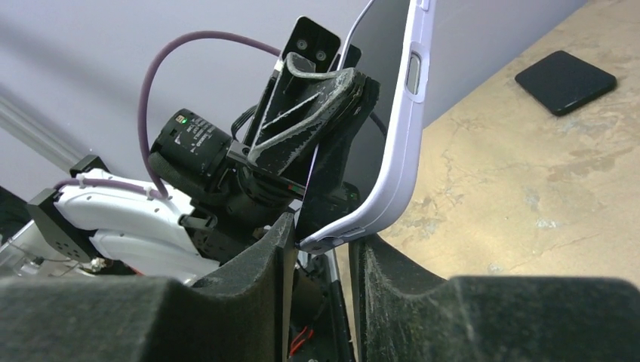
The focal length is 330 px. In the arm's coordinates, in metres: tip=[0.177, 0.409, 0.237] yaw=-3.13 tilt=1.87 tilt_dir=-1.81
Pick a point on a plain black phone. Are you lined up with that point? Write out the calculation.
Plain black phone: at (565, 82)
Spot straight below the gripper: below the image
Gap right in the image ≈ 0.243 m
Gap up in the image ≈ 0.317 m
Image right, in the arm's axes = (cos(yaw), sin(yaw)) = (cos(-3.13), sin(-3.13)) = (-1.000, -0.012)
Image up, in the arm's axes = (-sin(yaw), cos(yaw)) = (0.012, -1.000)
Move = gap right · image right + gap up · image up = 0.243 · (-1.000, -0.012) + 0.317 · (0.012, -1.000) = (-0.239, -0.320) m
New position = tip + move = (0.177, 0.409) + (-0.239, -0.320) = (-0.062, 0.089) m
Length of the move = √((-0.239)² + (-0.320)²) = 0.399 m
Lined up (within 0.02 m)? 0.399 ≥ 0.02, so no
